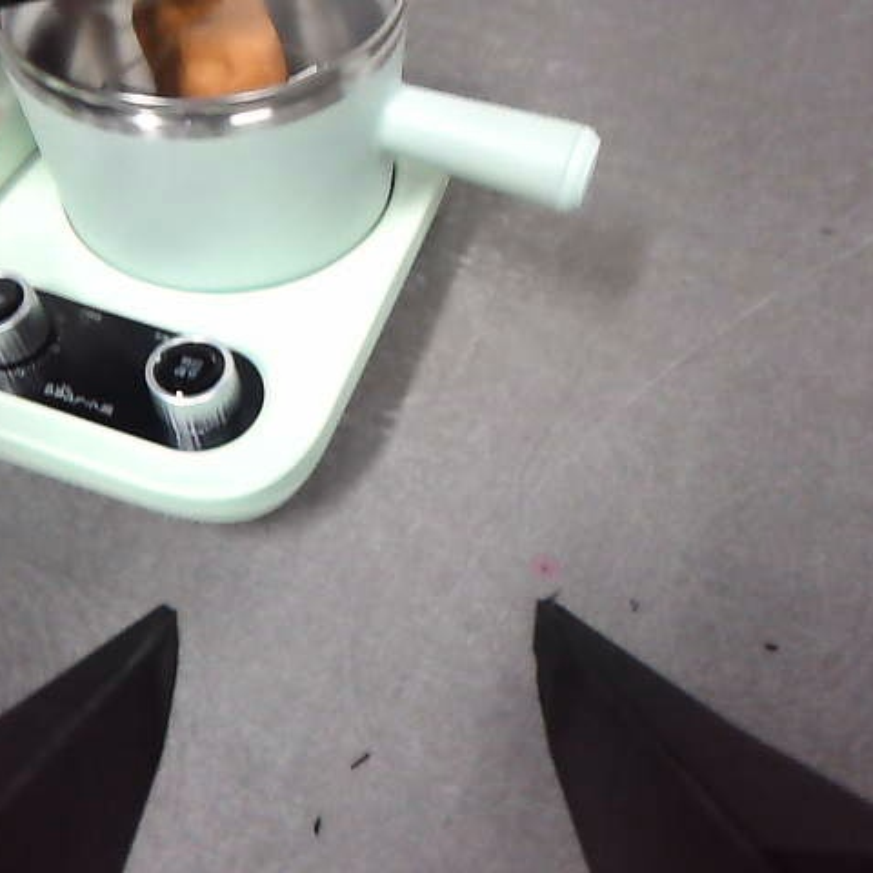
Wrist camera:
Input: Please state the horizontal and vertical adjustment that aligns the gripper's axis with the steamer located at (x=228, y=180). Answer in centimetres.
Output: The sideways and vertical offset from the gripper's axis to the steamer located at (x=228, y=180) is 4.5 cm to the left and 5.0 cm up.
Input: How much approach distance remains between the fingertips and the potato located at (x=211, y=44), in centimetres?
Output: Close to 23.7 cm.
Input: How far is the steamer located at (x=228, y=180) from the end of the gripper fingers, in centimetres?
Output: Looks like 21.8 cm.
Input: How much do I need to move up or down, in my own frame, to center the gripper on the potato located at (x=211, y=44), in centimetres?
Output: Nudge it 9.6 cm up.
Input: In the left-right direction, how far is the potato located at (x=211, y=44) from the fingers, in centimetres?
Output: For the potato located at (x=211, y=44): 5.3 cm to the left.
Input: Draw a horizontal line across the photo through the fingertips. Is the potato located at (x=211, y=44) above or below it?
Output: The potato located at (x=211, y=44) appears above the fingertips in the photo.
